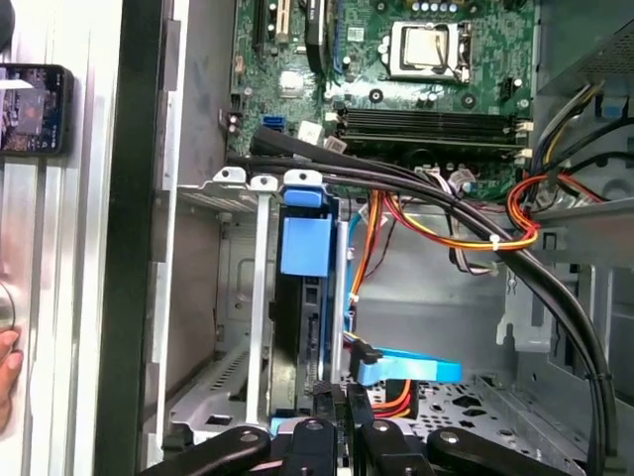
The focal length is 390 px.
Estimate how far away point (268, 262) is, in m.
0.19
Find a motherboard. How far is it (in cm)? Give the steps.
Location: (410, 83)
Endpoints: (231, 82), (531, 93)
Apparent size = √((531 − 231)² + (93 − 82)²) = 300 px
Physical size ≈ 24.5 cm
Depth = focal length × physical size / apparent size = 390 × 24.5 / 300 = 31.9 cm
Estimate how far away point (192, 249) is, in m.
0.27
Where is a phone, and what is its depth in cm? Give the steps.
Location: (36, 91)
Endpoints: (37, 64), (37, 155)
Apparent size = 155 − 64 = 91 px
Physical size ≈ 7.8 cm
Depth = focal length × physical size / apparent size = 390 × 7.8 / 91 = 33.4 cm
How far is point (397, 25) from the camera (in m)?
0.31
